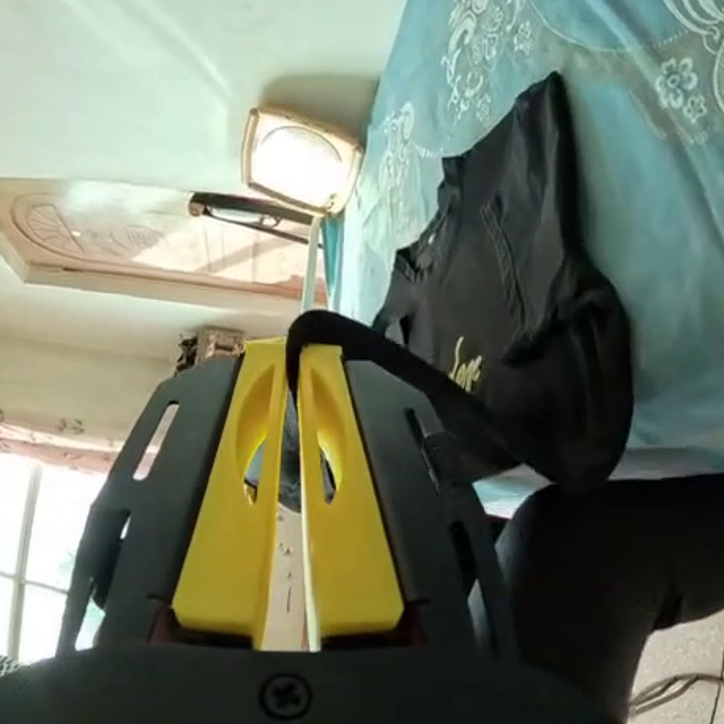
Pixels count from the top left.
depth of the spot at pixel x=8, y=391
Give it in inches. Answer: The spot at pixel x=8, y=391 sits about 138.0 inches away.
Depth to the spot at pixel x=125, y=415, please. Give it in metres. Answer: About 3.753 metres.
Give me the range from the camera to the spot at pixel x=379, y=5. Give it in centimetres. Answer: The camera is 104.0 centimetres from the spot at pixel x=379, y=5.
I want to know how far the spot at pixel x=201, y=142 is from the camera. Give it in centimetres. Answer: I'd estimate 159.3 centimetres.
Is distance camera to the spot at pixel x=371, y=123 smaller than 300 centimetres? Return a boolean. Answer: True
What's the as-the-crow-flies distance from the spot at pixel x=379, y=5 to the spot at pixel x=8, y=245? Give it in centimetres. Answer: I'd say 289.2 centimetres.
